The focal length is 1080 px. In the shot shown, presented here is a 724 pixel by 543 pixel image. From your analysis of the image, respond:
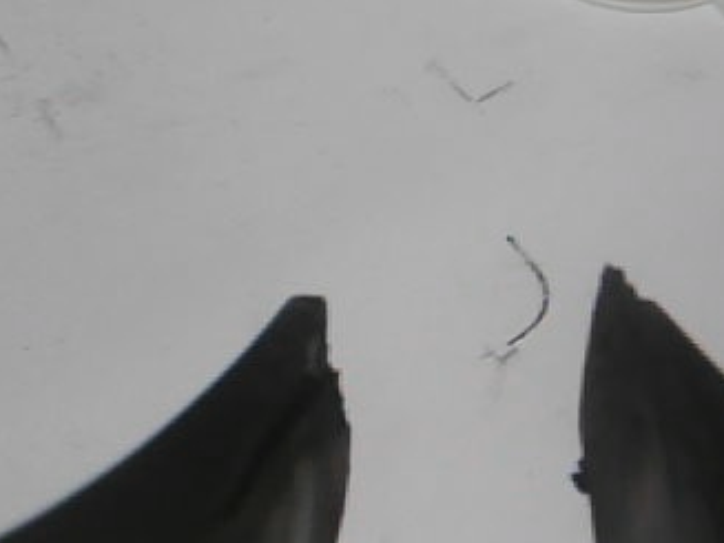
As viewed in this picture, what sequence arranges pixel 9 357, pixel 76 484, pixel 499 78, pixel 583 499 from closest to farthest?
pixel 583 499 < pixel 76 484 < pixel 9 357 < pixel 499 78

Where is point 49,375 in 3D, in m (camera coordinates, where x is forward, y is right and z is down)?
(0.373, -0.100, 0.032)

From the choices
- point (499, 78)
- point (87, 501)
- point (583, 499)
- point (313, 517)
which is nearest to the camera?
point (87, 501)

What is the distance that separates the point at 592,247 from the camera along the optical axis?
37.2 centimetres

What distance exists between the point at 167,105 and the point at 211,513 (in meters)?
0.358

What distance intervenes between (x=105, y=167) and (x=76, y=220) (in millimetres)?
23

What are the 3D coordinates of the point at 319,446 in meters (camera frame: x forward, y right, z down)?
(0.107, -0.004, 0.016)

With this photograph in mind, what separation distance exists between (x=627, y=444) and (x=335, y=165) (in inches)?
11.93

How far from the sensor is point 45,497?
1.157 ft

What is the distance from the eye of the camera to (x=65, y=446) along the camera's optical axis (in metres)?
0.361

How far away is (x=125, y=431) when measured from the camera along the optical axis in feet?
1.184

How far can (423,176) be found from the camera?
39.5 centimetres

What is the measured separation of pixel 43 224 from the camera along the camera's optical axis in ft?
1.318

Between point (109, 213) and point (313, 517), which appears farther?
point (109, 213)

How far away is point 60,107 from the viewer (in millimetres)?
428

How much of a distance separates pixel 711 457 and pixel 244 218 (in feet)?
1.048

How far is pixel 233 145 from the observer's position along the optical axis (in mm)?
411

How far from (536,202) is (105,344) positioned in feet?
0.503

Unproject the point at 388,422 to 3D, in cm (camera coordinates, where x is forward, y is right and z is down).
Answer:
(35.1, 0.9, 4.7)

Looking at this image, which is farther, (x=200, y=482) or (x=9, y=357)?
(x=9, y=357)

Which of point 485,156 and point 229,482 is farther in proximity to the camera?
point 485,156

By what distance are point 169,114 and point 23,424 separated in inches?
4.88

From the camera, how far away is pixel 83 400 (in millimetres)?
368
